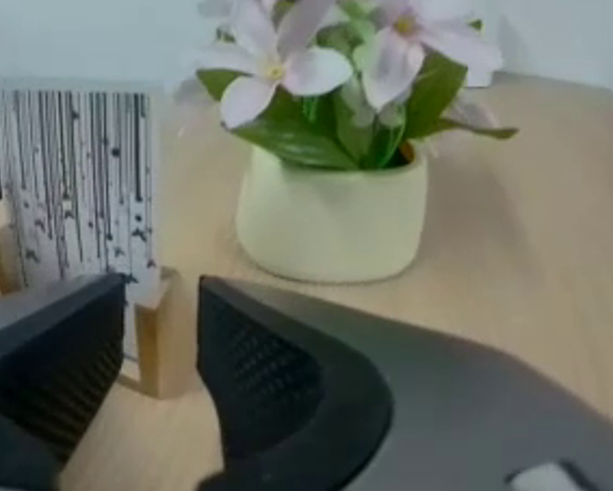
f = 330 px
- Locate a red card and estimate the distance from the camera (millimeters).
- not in view
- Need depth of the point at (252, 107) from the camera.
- roughly 110 mm
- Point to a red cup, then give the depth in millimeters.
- no red cup in view
